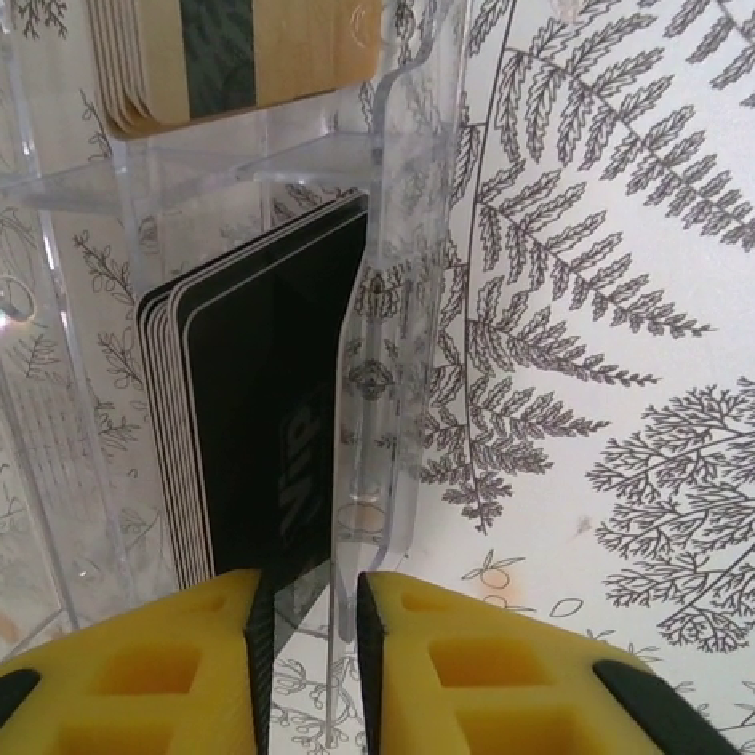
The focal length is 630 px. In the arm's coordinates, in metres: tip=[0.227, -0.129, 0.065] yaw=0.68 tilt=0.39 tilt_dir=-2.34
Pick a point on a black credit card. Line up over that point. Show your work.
Black credit card: at (266, 419)
Spot straight below the gripper: (404, 418)
Gap right in the image ≈ -0.013 m
Gap up in the image ≈ 0.022 m
Image right, in the arm's axes = (cos(yaw), sin(yaw)) = (cos(0.68), sin(0.68)) = (0.778, 0.629)
Image up, in the arm's axes = (-sin(yaw), cos(yaw)) = (-0.629, 0.778)
Move = gap right * image right + gap up * image up = -0.013 * (0.778, 0.629) + 0.022 * (-0.629, 0.778) = (-0.024, 0.009) m
New position = tip + move = (0.227, -0.129) + (-0.024, 0.009) = (0.203, -0.120) m
Distance to move = sqrt((-0.024)^2 + 0.009^2) = 0.026 m
Lined up already (within 0.02 m)? 0.026 >= 0.02, so no
